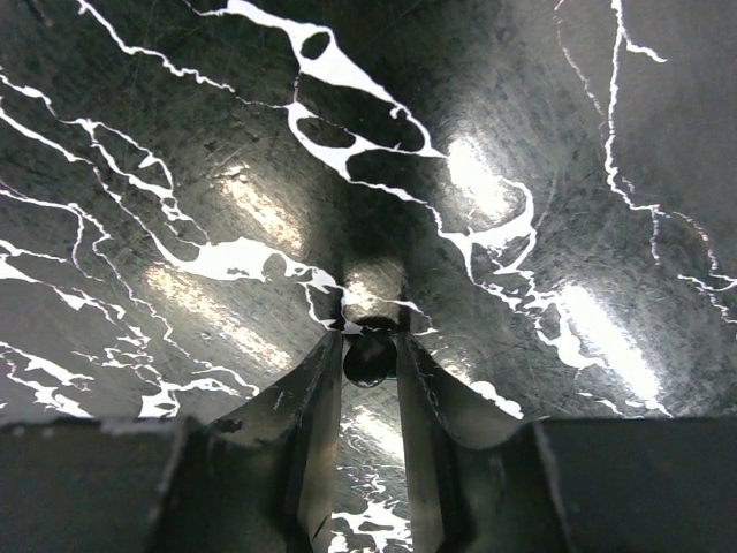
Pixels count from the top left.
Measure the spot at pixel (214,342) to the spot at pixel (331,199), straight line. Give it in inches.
approx 2.6 in
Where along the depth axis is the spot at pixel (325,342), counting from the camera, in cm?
13.2 cm.
